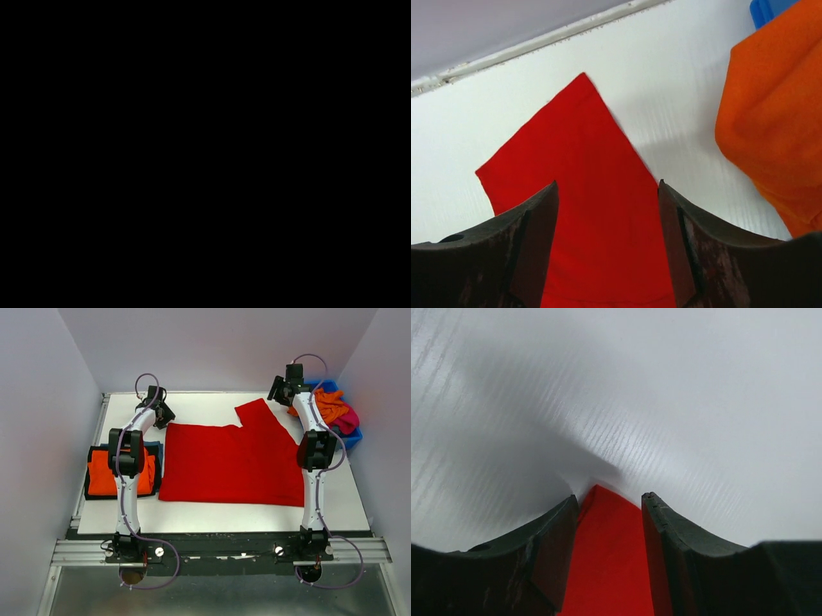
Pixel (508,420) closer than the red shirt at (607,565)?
Yes.

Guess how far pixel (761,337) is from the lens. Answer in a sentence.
I'd estimate 17cm.

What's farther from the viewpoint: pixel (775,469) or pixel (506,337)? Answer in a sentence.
Pixel (775,469) is further.

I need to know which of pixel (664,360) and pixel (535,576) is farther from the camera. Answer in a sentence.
Pixel (664,360), it's more distant.

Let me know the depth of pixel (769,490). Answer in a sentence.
It's roughly 23cm from the lens.

